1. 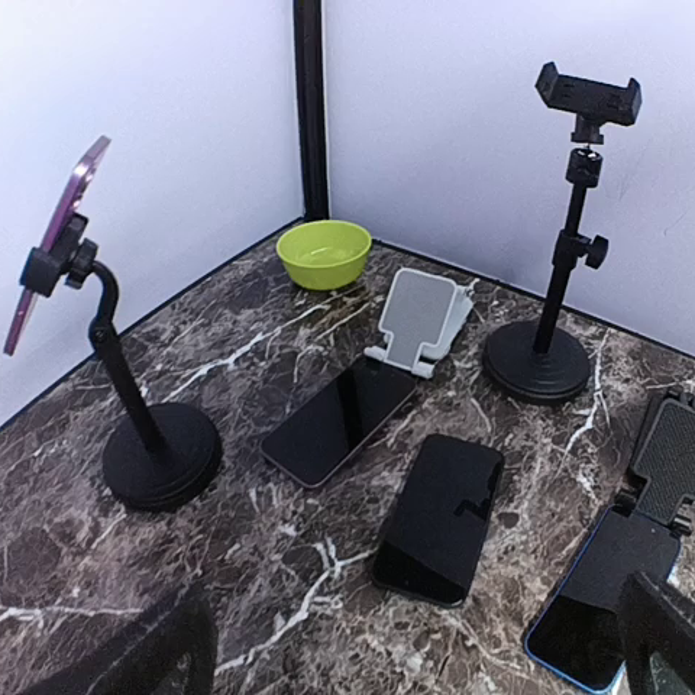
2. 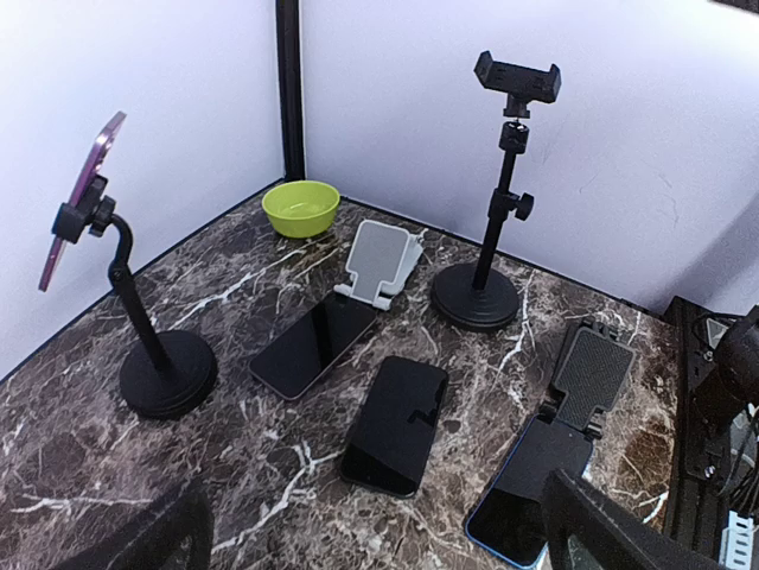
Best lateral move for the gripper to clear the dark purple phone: right.
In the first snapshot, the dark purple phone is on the left.
